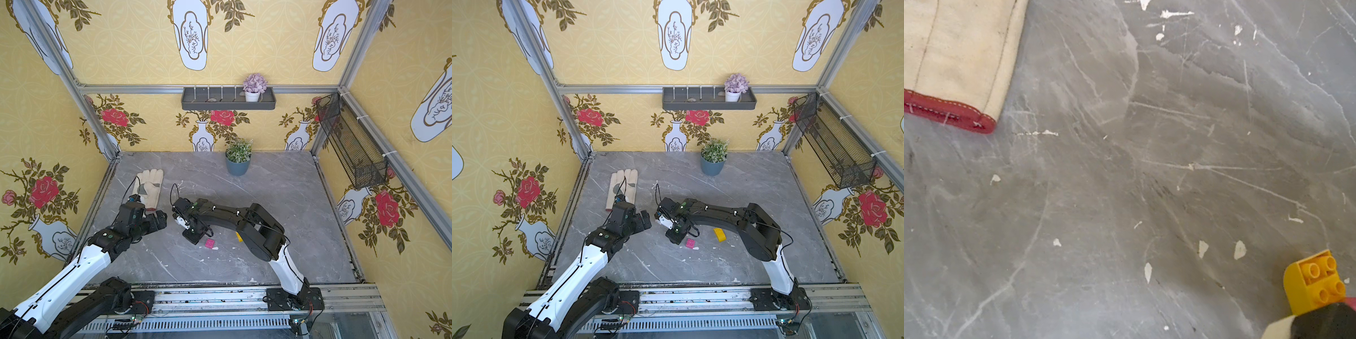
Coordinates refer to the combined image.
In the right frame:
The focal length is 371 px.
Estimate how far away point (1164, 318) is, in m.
0.229
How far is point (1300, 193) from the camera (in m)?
0.286
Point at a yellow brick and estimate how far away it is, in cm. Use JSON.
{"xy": [1314, 278], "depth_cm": 24.7}
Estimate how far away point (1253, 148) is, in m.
0.282
